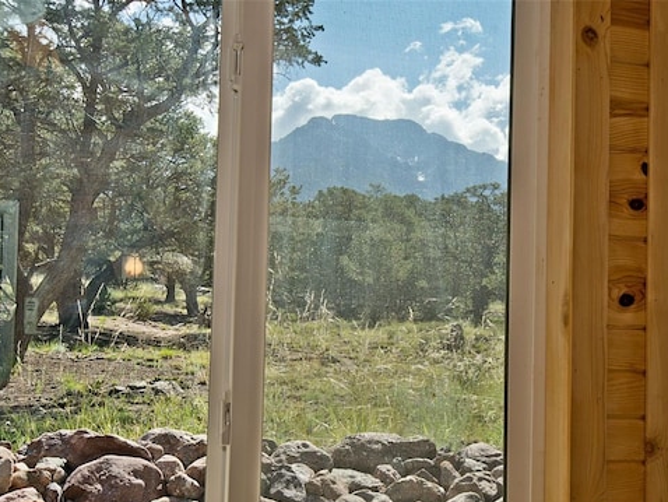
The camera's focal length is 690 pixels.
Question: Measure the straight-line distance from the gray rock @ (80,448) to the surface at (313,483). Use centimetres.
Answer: 88.3

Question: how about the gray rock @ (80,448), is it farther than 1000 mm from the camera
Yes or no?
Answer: Yes.

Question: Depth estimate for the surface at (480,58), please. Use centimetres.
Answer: 281.3

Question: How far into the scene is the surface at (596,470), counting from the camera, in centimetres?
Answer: 260.2

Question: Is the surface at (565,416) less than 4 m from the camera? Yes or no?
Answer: Yes.

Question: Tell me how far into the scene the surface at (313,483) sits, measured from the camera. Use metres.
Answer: 2.652

